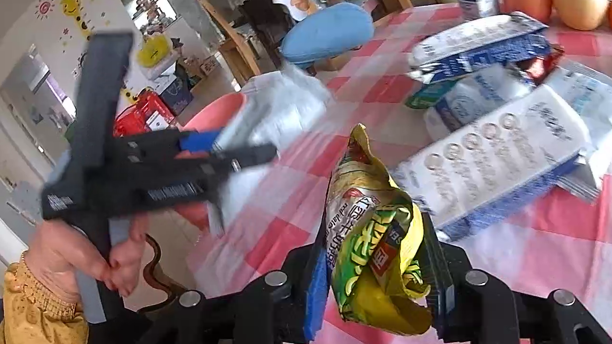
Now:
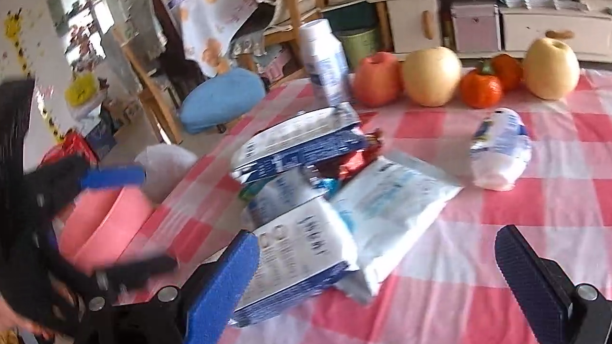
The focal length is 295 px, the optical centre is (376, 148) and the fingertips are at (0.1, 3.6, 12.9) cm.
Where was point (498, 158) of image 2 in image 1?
out of view
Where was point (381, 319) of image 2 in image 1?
[604, 217]
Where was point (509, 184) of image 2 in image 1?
out of view
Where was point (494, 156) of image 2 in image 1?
out of view
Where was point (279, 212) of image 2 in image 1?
[484, 108]
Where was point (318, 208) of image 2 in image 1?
[548, 95]
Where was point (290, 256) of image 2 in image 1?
[525, 146]
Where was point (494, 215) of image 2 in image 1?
out of view
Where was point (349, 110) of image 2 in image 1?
[529, 18]
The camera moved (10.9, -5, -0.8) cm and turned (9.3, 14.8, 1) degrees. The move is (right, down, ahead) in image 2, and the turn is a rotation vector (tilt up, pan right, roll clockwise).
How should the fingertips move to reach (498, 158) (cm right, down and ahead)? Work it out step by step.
Match in image 1: out of view, so can't triangulate
Depth by eye: about 24.6 cm
Right of the camera: about 10.9 cm
Down from the camera: about 0.9 cm
Offset = (right, down, depth) - fingertips = (10.9, 0.9, 24.6) - (0.1, 3.6, 12.9) = (10.8, -2.7, 11.7) cm
Between the fingers? no
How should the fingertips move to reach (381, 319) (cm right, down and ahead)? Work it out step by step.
Match in image 1: (604, 217)
Lens distortion: too large to triangulate
Depth by eye: about 18.4 cm
Right of the camera: about 0.3 cm
Down from the camera: about 12.2 cm
Offset = (right, down, depth) - fingertips = (0.3, 12.2, 18.4) - (0.1, 3.6, 12.9) = (0.2, 8.6, 5.5) cm
Between the fingers? no
